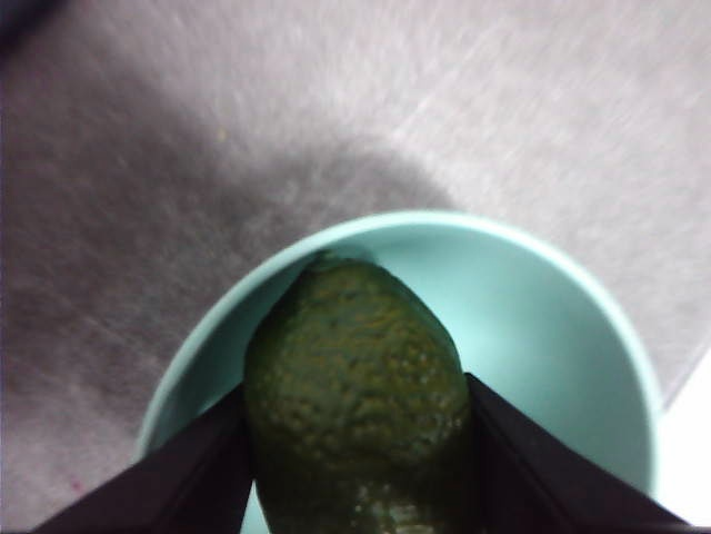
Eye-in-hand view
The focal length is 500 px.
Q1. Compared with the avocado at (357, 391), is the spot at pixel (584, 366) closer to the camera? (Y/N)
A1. N

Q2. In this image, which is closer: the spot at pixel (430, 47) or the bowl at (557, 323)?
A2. The bowl at (557, 323) is in front.

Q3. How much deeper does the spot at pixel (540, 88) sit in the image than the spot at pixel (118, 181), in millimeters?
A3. It's 32 mm farther away.

